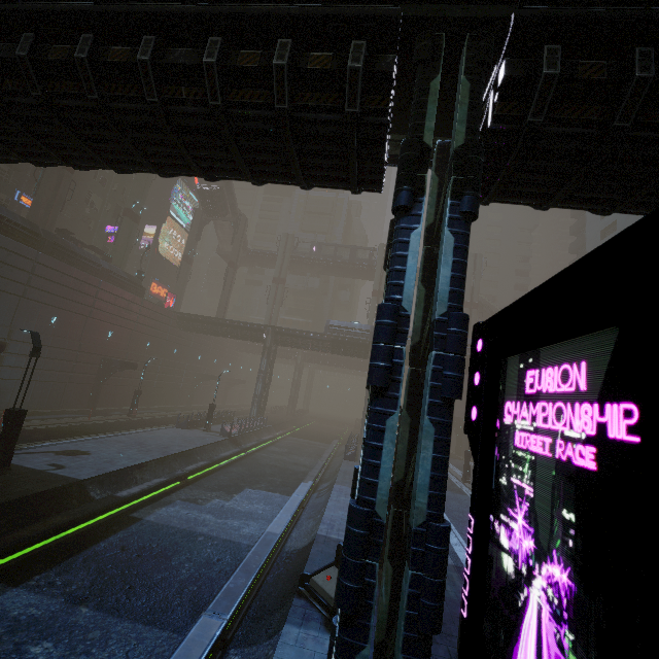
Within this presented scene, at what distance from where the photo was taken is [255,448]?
30.5 m

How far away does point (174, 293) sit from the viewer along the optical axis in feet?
157

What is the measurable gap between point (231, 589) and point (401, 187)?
10664mm

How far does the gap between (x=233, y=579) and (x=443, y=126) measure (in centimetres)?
1340

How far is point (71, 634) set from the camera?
748 centimetres

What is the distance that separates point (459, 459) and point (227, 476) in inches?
1171

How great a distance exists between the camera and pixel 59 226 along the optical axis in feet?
123

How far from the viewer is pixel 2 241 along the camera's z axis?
22.4 metres

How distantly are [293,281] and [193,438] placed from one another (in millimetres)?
43612

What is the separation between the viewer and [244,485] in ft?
65.7

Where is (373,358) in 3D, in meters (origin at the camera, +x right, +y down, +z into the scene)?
(0.67, 0.45, 5.07)

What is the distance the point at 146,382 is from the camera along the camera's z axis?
39094 millimetres

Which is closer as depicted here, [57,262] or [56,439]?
[56,439]

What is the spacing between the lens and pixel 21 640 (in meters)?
7.11

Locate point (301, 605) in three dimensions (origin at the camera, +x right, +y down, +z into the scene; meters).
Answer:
(-0.70, 6.80, 8.11)

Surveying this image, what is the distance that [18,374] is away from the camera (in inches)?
969

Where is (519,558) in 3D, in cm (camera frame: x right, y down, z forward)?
(118, 142, 204)

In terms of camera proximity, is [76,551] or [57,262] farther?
[57,262]

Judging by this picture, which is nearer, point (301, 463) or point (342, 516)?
point (342, 516)

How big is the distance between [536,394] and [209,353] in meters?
55.8

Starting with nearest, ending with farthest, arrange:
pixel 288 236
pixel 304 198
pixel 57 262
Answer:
1. pixel 57 262
2. pixel 288 236
3. pixel 304 198

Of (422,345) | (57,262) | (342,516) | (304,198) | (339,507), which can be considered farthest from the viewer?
(304,198)

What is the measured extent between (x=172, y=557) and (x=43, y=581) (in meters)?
3.41
